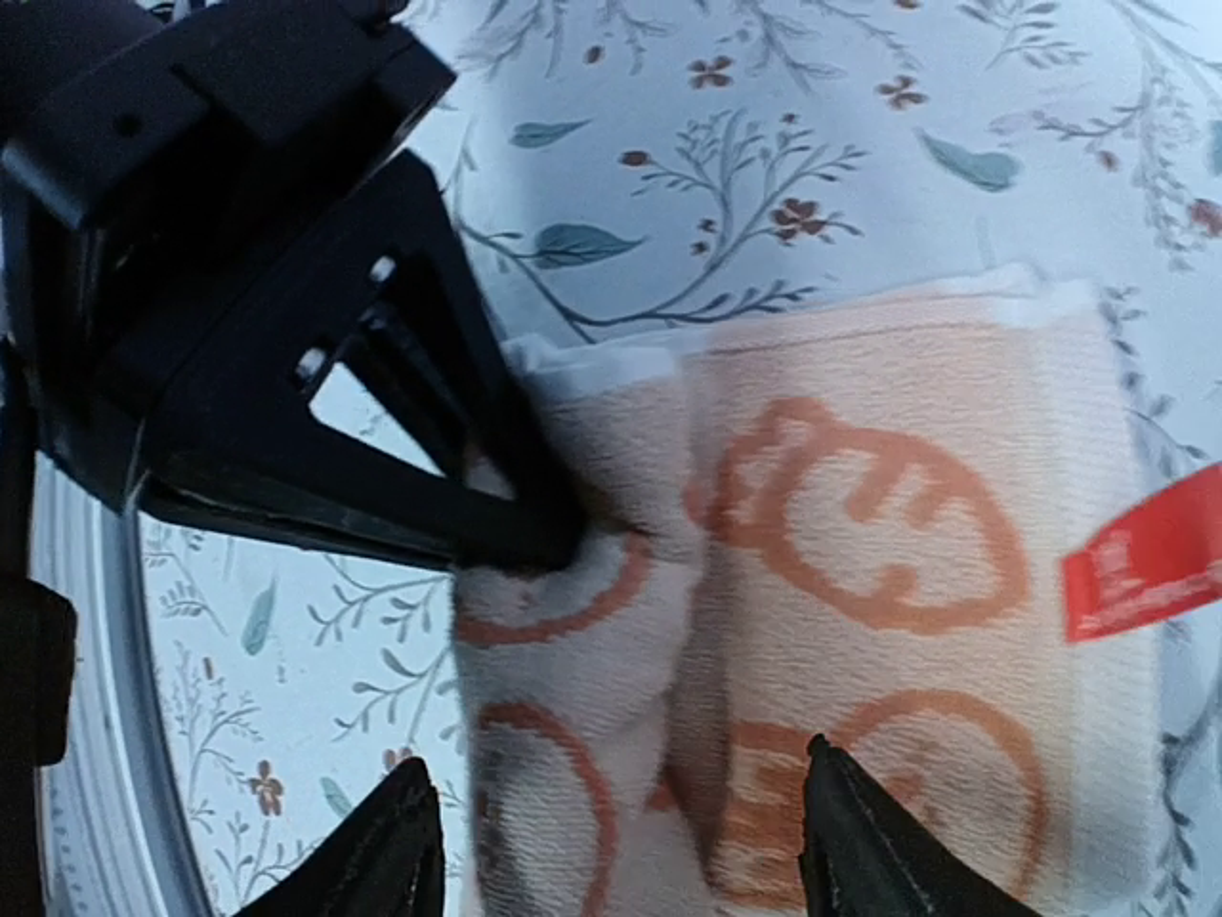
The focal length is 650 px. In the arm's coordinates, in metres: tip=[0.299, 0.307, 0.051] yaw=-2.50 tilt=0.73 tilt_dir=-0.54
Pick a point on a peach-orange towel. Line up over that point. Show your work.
Peach-orange towel: pixel (842, 495)
Going straight down, the gripper lands at: (643, 770)
Offset right in the image ≈ 0.037 m
Offset up in the image ≈ 0.047 m
Image right, in the arm's axes = (cos(yaw), sin(yaw)) = (cos(-2.50), sin(-2.50)) = (-0.801, -0.598)
Image up, in the arm's axes = (-sin(yaw), cos(yaw)) = (0.598, -0.801)
Move = offset right × image right + offset up × image up = 0.037 × (-0.801, -0.598) + 0.047 × (0.598, -0.801) = (-0.002, -0.060) m
New position = tip + move = (0.299, 0.307) + (-0.002, -0.060) = (0.297, 0.247) m
Distance to move = √((-0.002)² + (-0.060)²) = 0.060 m
Lined up to begin with (within 0.02 m)? 0.060 ≥ 0.02, so no
